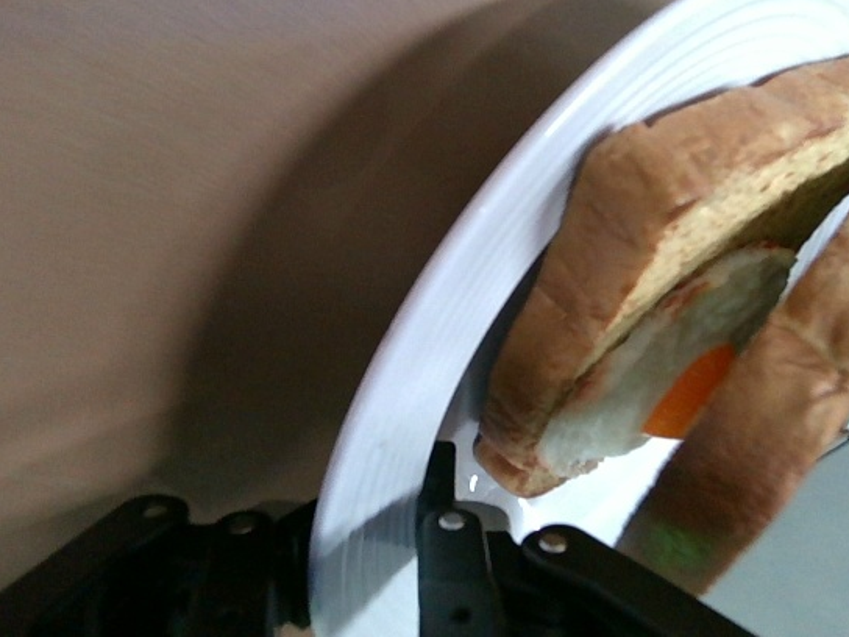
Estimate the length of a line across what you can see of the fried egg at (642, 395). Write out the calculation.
Real size ≈ 7.8 cm
Edge pixels: (563, 475), (788, 250)
Size in the image = sqrt((788 - 563)^2 + (475 - 250)^2) = 318 px
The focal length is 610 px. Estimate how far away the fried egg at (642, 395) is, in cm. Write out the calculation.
Depth = focal length * real size / size in the image = 610 * 7.8 / 318 = 15.0 cm
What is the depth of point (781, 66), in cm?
12.9
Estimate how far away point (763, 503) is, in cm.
12.8
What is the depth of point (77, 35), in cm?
8.2
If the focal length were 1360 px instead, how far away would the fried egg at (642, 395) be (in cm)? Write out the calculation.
Depth = focal length * real size / size in the image = 1360 * 7.8 / 318 = 33.4 cm
